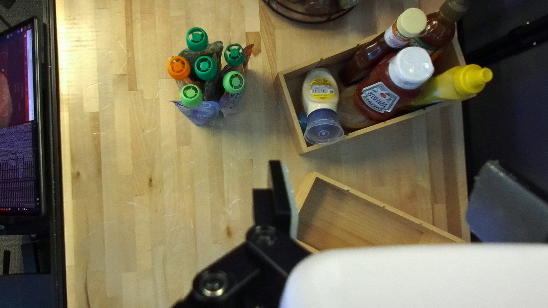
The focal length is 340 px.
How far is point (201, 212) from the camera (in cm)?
63.3
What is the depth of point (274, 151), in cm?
64.0
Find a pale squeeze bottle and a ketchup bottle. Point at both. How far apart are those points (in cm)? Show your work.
Pale squeeze bottle: at (321, 103), depth ≈ 55.4 cm
Ketchup bottle: at (386, 87), depth ≈ 49.4 cm
Gap across the image ≈ 8.2 cm
Depth gap = 55.4 − 49.4 = 6.0 cm
Distance = √(gap across the image² + depth gap²) = √(8.2² + 6.0²) = 10.2 cm
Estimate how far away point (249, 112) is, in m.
0.641
